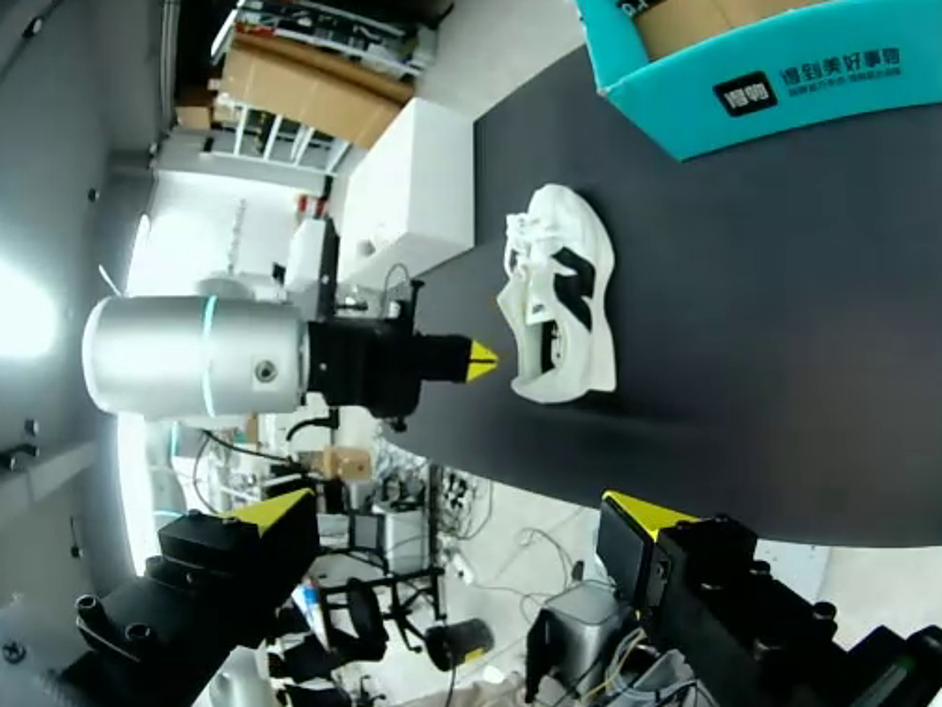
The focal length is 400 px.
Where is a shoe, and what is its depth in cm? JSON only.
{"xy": [559, 259], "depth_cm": 43.5}
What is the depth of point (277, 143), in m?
4.335
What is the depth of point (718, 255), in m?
0.340
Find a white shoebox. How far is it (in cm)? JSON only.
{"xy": [410, 193], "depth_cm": 64.1}
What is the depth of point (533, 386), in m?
0.421
